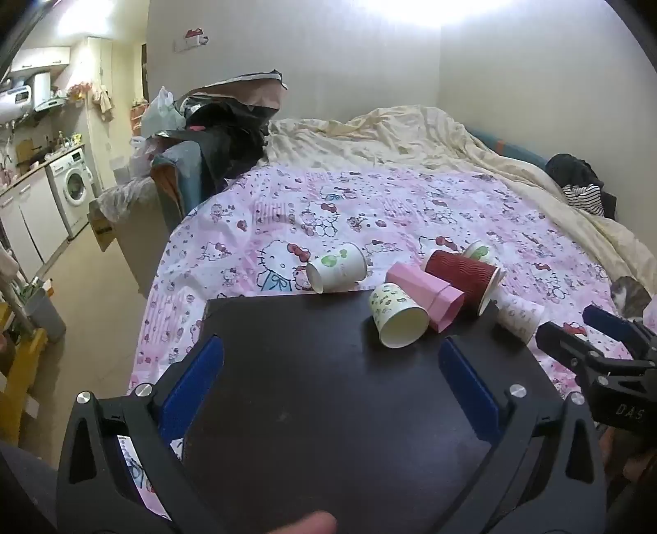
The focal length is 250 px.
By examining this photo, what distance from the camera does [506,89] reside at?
2.955 ft

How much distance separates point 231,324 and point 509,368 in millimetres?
414

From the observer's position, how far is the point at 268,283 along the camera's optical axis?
412mm

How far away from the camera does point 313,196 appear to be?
70.9 cm

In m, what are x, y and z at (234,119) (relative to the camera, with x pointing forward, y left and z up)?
(0.974, 0.440, 0.665)

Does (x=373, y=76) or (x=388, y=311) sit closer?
(x=388, y=311)

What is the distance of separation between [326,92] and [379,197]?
3.904 feet

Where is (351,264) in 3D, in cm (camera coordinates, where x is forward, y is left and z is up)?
(39.6, -3.3, -0.1)

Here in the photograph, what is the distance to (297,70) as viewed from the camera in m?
1.27

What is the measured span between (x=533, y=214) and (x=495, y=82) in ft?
3.14

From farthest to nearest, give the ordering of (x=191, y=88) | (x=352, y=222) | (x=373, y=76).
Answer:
1. (x=373, y=76)
2. (x=191, y=88)
3. (x=352, y=222)

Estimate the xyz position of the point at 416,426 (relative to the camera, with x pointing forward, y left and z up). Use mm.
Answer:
(228, -97, -182)

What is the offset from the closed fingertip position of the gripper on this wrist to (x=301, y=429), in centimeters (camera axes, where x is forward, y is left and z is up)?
(9.5, 3.0, -14.0)

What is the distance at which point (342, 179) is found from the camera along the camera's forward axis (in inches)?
33.37

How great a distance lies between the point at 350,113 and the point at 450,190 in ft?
3.54

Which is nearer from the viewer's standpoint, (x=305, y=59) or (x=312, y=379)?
(x=312, y=379)

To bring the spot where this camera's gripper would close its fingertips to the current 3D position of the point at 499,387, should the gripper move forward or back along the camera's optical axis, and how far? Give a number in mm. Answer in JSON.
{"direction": "back", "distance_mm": 64}

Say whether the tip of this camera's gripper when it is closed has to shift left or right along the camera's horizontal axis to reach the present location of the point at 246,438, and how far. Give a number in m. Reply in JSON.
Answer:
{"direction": "left", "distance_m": 0.086}

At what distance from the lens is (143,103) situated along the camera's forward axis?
216.5 cm

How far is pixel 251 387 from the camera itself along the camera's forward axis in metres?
0.26

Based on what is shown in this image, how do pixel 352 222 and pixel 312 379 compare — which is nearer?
pixel 312 379

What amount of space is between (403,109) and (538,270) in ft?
4.56

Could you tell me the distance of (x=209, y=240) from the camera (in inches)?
18.61

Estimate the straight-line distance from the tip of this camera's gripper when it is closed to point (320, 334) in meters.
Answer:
0.22

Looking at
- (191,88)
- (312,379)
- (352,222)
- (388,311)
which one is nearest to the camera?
(312,379)

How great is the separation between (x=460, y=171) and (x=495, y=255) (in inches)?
27.34

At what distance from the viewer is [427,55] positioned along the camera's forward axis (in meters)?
1.29
